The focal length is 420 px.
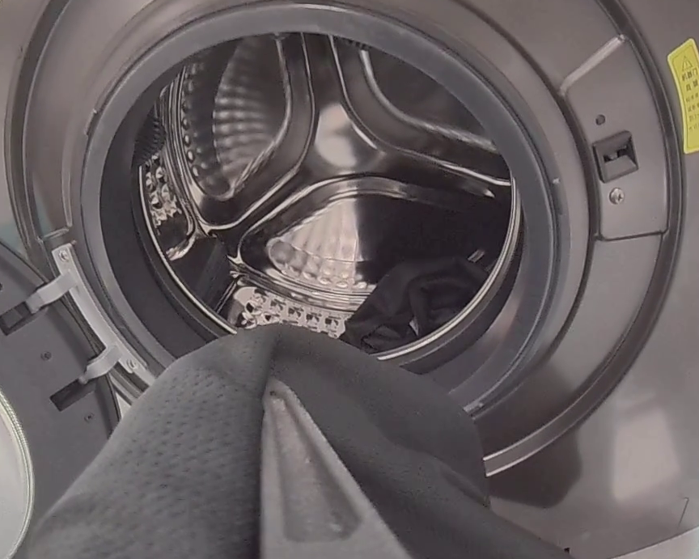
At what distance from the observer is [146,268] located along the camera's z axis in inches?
13.39

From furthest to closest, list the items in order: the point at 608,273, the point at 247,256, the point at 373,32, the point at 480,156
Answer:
1. the point at 247,256
2. the point at 480,156
3. the point at 608,273
4. the point at 373,32

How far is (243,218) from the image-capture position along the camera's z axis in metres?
0.593

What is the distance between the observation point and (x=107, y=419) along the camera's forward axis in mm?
325

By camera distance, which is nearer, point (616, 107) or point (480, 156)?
point (616, 107)

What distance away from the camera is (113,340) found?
0.335m

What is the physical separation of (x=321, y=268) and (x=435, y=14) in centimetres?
46.2

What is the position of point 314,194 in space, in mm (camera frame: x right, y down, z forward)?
(-44, -109, 544)

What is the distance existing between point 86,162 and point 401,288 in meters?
0.335

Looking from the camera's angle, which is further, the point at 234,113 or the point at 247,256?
the point at 247,256

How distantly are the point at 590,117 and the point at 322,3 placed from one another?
14.8 cm

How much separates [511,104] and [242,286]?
507 millimetres

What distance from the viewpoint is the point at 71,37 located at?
0.195 metres

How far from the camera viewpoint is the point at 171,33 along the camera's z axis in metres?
0.190

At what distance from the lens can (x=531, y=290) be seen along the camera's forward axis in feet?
0.829

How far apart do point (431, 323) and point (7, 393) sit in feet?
1.281

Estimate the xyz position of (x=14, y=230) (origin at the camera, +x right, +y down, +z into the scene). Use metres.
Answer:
(-0.280, -0.027, 0.284)

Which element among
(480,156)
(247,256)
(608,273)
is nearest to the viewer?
(608,273)

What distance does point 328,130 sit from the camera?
489 mm

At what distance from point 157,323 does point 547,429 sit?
12.23 inches

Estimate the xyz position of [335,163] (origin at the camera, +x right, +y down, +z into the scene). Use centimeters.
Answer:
(-1.5, -14.2, 51.4)

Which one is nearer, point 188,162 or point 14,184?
point 14,184

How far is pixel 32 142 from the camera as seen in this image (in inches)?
9.53
